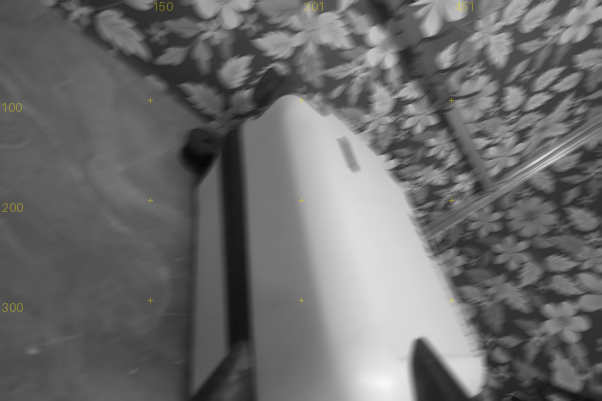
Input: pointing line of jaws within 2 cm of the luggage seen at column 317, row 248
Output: No.
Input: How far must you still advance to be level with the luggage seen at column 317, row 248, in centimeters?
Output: 10.9 cm.
